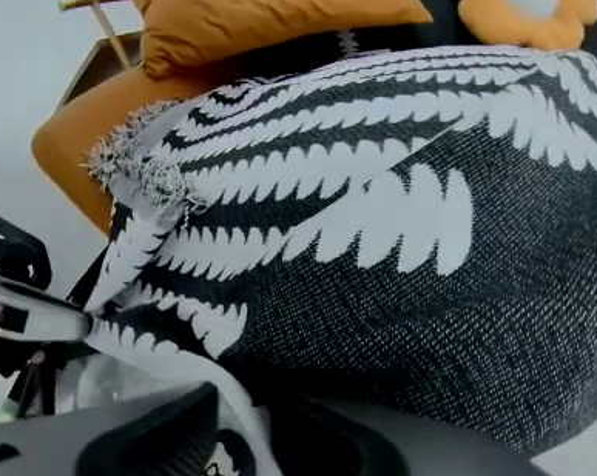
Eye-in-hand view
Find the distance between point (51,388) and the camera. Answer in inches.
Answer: The depth is 14.2 in.
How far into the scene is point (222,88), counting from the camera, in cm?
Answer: I'd estimate 38.4 cm.
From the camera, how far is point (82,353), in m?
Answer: Maybe 0.417 m.
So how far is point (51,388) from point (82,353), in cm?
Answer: Roughly 20.6 cm in a straight line.
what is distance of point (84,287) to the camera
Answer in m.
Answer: It's 0.771 m away.
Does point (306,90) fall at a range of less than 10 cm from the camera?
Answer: No.
